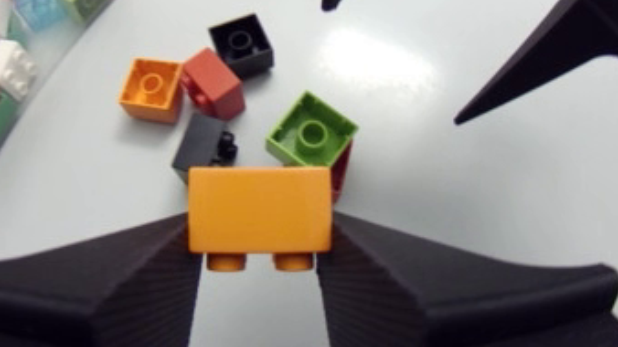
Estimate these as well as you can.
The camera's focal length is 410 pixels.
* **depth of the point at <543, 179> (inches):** 9
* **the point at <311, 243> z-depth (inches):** 4
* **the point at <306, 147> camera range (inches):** 7
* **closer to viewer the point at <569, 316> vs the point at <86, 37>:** point at <569, 316>
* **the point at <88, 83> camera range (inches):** 10
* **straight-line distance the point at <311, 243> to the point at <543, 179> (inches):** 8
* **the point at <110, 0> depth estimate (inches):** 10
